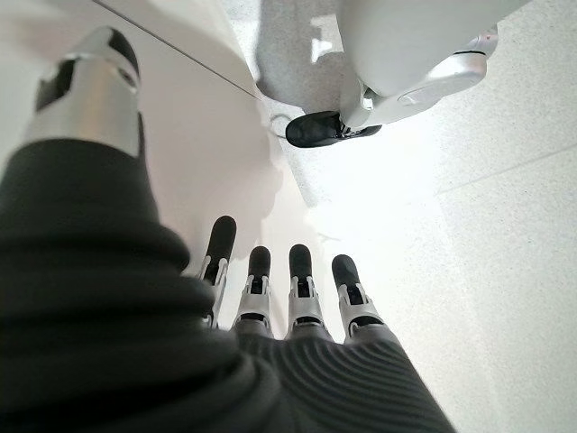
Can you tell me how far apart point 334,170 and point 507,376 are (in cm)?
57.0

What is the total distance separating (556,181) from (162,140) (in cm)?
72.6

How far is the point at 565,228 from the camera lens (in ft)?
1.85

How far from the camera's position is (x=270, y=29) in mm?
481

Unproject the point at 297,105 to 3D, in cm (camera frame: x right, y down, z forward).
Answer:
(4.9, -16.6, 49.5)

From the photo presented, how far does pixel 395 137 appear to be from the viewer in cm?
55.7

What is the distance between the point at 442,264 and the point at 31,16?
693 mm

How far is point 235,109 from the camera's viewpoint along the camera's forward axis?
0.938 ft

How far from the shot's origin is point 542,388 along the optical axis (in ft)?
2.00

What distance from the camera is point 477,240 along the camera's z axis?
58.2 cm

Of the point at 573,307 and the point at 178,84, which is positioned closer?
the point at 178,84

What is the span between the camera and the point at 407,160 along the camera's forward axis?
56.3 cm

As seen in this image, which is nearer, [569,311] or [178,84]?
[178,84]

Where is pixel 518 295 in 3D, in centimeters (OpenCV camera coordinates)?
(51.3, 19.4, 59.7)

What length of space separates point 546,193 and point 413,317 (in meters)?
0.35

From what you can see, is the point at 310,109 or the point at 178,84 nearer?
the point at 178,84

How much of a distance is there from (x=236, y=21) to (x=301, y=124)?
0.20 meters

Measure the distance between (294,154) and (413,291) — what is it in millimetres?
385

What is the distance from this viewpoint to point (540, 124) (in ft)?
1.75

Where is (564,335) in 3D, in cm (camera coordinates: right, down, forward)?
(61.7, 27.9, 60.2)

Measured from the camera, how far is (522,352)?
611 mm
